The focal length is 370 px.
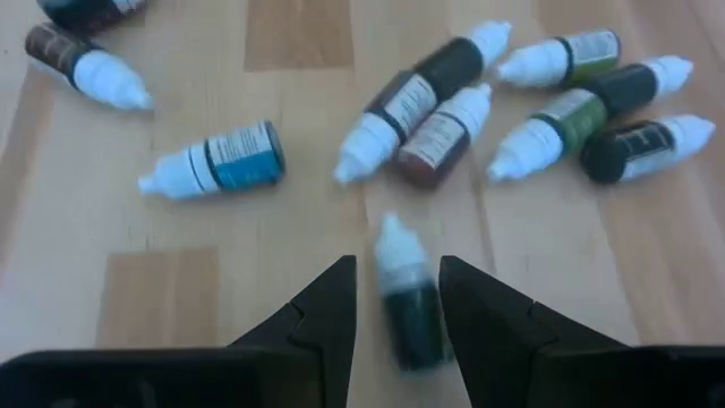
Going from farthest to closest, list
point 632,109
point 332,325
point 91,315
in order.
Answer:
point 632,109
point 91,315
point 332,325

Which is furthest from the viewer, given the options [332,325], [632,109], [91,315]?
[632,109]

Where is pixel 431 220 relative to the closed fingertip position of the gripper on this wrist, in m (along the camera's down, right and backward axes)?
(-0.013, 0.014, -0.025)

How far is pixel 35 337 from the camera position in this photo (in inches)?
4.57

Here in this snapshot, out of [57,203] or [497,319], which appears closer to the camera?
[497,319]

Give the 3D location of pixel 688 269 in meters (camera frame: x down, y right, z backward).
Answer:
(0.023, 0.116, -0.131)

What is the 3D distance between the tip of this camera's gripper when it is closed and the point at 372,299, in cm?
2.1

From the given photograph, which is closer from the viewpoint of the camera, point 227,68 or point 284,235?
point 284,235

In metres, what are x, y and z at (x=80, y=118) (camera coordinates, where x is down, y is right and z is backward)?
(-0.034, -0.111, -0.143)

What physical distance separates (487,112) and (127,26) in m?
0.157

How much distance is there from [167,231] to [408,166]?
0.087 meters

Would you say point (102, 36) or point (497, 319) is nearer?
point (497, 319)

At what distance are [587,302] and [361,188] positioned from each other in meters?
0.088

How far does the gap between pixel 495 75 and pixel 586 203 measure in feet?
0.210

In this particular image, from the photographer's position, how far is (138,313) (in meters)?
0.119

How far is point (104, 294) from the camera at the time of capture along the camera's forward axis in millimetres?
121

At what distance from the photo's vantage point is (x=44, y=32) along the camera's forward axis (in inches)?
5.27

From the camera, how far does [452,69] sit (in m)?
0.137

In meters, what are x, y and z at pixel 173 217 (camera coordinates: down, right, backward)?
(0.004, -0.068, -0.131)

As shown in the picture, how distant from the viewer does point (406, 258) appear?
112 millimetres

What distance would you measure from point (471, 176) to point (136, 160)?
12.7cm

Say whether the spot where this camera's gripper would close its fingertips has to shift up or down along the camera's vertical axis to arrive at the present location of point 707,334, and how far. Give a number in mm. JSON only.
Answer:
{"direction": "down", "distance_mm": 25}

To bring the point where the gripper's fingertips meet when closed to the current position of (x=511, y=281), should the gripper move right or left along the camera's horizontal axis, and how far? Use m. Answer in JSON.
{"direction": "right", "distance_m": 0.041}

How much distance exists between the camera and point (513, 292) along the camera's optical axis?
79mm

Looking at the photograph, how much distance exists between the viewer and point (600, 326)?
123 millimetres

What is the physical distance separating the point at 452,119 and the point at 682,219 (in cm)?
9.6

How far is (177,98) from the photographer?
14.7 cm
